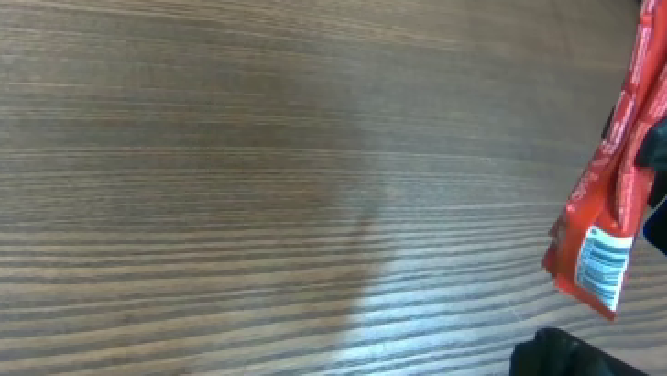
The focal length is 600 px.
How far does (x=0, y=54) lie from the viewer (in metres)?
0.268

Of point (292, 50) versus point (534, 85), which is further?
point (534, 85)

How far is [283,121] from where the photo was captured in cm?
34.6

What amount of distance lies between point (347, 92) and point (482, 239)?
0.128 meters

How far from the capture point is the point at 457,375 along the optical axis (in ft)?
1.169

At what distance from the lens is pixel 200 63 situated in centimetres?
32.9

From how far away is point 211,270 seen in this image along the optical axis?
11.62 inches

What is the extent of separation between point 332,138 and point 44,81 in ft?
0.550

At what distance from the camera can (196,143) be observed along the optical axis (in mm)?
312

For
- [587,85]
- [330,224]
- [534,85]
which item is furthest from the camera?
[587,85]

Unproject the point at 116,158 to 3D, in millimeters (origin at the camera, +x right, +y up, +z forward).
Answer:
(-108, 14, 285)

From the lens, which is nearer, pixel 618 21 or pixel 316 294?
pixel 316 294

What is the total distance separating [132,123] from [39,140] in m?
0.048

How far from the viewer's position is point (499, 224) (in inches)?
16.31

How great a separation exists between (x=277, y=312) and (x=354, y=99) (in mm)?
147

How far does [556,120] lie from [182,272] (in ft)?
1.077

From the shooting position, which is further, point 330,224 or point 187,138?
point 330,224

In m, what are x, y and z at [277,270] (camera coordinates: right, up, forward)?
(-0.030, -0.043, 0.315)

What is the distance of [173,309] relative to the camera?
0.914ft

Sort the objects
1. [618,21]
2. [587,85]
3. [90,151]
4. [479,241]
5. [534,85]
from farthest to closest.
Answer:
[618,21], [587,85], [534,85], [479,241], [90,151]

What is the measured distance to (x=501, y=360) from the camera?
1.238 ft

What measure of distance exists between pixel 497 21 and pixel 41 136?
365mm

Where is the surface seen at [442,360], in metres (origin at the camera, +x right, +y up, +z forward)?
(0.060, -0.097, 0.354)
